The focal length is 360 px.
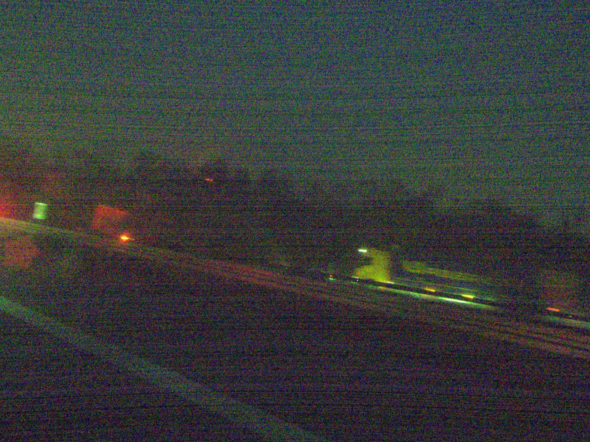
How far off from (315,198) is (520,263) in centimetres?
2440

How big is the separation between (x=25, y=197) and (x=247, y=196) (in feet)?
93.6

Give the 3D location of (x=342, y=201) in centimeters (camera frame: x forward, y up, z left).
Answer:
(5120, 258, -656)

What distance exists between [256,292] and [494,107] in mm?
7583

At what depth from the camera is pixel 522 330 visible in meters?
4.92

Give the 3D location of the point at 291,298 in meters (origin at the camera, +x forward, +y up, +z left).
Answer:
(7.75, -1.59, 0.09)

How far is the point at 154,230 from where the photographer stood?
1934 inches

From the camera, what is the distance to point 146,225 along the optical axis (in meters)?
49.2

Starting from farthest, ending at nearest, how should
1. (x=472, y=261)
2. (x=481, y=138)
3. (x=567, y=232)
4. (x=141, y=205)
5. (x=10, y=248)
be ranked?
(x=141, y=205) → (x=567, y=232) → (x=472, y=261) → (x=10, y=248) → (x=481, y=138)

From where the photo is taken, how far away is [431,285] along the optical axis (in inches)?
1157

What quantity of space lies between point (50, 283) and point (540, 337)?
25.9 feet

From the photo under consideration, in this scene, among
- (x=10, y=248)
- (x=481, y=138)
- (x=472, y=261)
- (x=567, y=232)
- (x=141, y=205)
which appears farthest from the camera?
(x=141, y=205)

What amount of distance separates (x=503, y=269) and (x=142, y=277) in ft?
93.0

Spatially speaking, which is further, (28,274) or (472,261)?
(472,261)

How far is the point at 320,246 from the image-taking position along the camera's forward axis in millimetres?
48229

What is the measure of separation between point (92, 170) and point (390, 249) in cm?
4555

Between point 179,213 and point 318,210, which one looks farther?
point 179,213

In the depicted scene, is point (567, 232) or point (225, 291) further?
point (567, 232)

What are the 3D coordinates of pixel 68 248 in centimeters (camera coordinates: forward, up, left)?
(1250, -92, 795)

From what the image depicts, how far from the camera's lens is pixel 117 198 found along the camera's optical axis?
172ft

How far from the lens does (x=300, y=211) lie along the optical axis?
157ft

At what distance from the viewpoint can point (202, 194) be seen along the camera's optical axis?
53.2m

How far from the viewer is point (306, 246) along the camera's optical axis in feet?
157
